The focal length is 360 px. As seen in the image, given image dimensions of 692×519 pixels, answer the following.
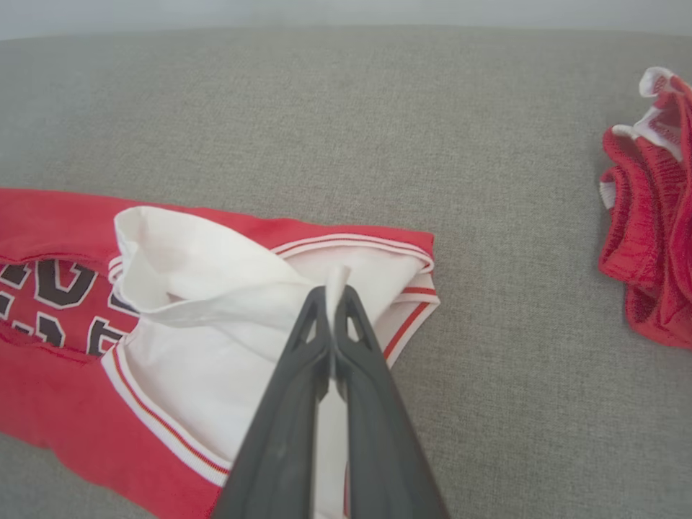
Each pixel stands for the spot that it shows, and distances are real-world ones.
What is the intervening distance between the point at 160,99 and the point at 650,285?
0.370 metres

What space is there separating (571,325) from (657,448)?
0.068 meters

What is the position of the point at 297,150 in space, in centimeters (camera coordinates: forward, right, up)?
(25.9, -3.5, 7.8)

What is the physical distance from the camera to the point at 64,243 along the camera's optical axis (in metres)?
0.220

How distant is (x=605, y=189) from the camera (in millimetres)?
215

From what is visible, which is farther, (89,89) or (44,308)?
(89,89)

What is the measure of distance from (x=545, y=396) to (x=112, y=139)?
1.169 ft

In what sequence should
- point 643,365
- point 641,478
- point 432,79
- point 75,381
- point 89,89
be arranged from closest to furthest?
point 641,478
point 643,365
point 75,381
point 432,79
point 89,89

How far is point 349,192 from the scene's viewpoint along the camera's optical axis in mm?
237

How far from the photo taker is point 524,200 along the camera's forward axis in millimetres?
222

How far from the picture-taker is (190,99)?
0.304m

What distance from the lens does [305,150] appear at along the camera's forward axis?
259mm

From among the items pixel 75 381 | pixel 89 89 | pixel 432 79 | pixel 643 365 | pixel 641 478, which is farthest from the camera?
pixel 89 89

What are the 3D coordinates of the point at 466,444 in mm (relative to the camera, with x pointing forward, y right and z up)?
(168, 60, -91)

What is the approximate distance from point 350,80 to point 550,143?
15.7 cm

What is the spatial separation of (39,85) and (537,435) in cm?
51.1

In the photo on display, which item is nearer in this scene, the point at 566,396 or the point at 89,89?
the point at 566,396

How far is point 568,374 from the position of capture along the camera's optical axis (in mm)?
175

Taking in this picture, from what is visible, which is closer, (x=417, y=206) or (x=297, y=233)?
(x=297, y=233)

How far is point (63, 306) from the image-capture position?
22.2 cm

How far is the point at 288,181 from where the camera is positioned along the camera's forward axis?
0.811ft

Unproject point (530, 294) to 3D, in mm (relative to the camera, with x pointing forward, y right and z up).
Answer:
(195, 102, -19)

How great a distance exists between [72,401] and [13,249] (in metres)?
0.115
